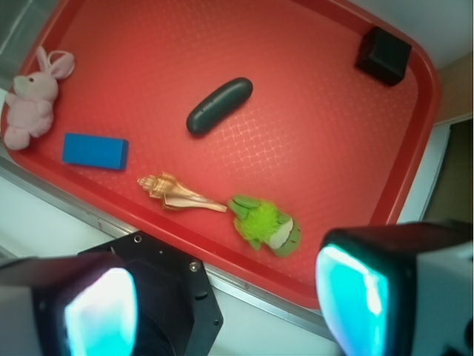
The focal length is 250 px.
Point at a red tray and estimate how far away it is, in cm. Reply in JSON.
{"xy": [415, 148], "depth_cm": 23.3}
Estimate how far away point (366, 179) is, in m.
0.24
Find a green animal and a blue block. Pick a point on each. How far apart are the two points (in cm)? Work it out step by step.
Green animal: at (266, 223), depth ≈ 20.2 cm
Blue block: at (95, 150), depth ≈ 22.6 cm
Difference in the image plane ≈ 16.9 cm
Depth difference = 22.6 - 20.2 = 2.4 cm
Straight-line distance = sqrt(difference in the image plane^2 + depth difference^2) = sqrt(16.9^2 + 2.4^2) = 17.1 cm
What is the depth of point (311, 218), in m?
0.24
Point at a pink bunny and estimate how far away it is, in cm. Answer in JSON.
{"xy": [32, 100], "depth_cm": 21.9}
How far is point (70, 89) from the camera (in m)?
0.24
